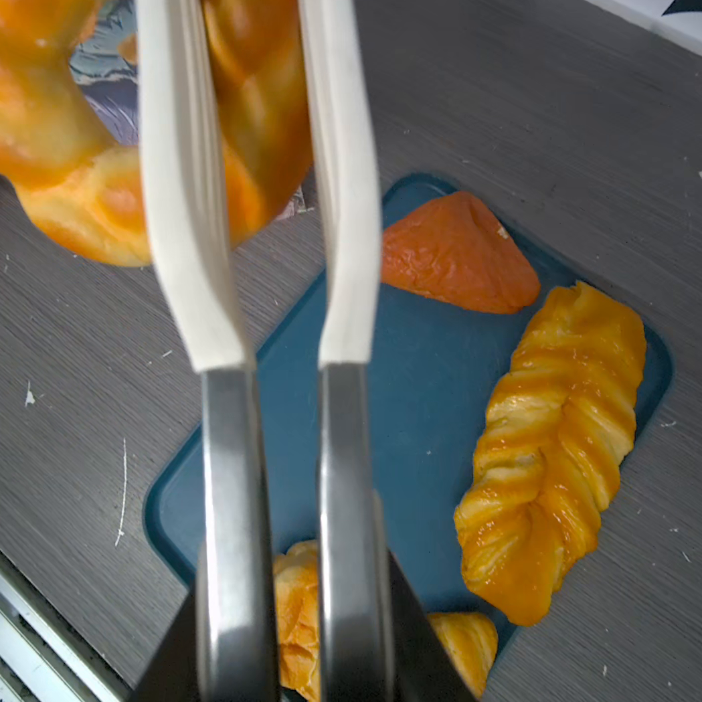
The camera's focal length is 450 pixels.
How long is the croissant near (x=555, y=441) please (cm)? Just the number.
22.2

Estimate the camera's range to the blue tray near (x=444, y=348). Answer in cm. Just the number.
37.4

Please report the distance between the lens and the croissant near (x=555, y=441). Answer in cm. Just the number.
32.9

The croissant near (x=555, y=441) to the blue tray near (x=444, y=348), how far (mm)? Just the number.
100

